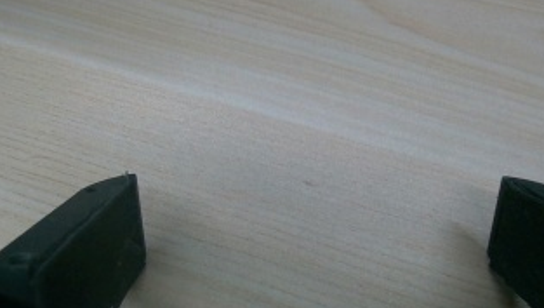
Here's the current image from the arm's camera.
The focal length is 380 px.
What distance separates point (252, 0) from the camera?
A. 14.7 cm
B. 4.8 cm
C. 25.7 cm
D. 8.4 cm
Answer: A. 14.7 cm
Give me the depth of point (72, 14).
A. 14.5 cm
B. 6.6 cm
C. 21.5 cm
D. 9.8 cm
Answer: A. 14.5 cm
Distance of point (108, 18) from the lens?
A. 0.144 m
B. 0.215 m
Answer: A. 0.144 m
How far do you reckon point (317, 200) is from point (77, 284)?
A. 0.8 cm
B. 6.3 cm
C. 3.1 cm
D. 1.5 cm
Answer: B. 6.3 cm
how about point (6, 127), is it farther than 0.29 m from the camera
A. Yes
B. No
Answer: B. No
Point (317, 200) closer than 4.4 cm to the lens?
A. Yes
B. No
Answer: B. No
